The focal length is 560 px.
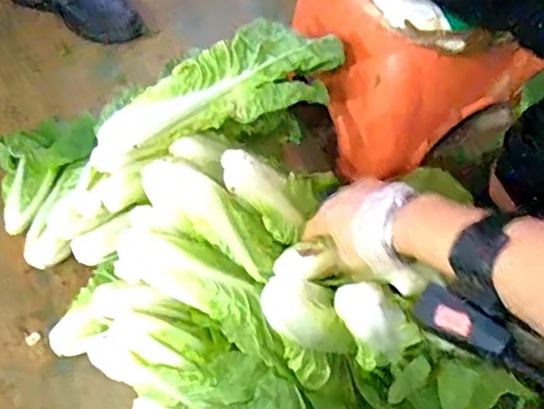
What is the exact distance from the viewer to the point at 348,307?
0.46m

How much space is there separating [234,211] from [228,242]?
30mm

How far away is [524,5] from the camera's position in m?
0.57

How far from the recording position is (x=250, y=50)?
0.57 m

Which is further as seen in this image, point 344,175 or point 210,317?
point 344,175

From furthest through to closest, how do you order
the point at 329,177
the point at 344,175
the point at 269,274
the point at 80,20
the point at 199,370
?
the point at 80,20 > the point at 344,175 > the point at 329,177 > the point at 269,274 > the point at 199,370

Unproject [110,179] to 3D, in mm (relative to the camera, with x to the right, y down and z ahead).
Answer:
(-171, -26, 590)

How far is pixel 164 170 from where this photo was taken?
0.53 meters

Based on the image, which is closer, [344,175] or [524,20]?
[524,20]

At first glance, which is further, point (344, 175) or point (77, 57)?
point (77, 57)

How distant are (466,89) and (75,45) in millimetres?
610

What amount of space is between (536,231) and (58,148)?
1.973 feet

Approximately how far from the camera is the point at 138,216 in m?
0.55

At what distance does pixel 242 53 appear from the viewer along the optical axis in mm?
570

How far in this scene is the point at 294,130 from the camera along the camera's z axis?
0.70 metres

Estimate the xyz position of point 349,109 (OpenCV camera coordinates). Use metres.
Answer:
(0.093, -0.114, 0.671)

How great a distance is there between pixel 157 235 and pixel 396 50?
322 mm

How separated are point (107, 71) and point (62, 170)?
0.23 metres

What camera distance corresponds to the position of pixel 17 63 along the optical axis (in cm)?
88.3

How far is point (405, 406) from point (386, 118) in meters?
0.32

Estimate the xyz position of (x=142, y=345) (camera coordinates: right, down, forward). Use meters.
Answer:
(-0.115, 0.126, 0.499)

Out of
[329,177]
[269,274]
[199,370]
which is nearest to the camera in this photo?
[199,370]

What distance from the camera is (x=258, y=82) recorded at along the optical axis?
55.0 cm
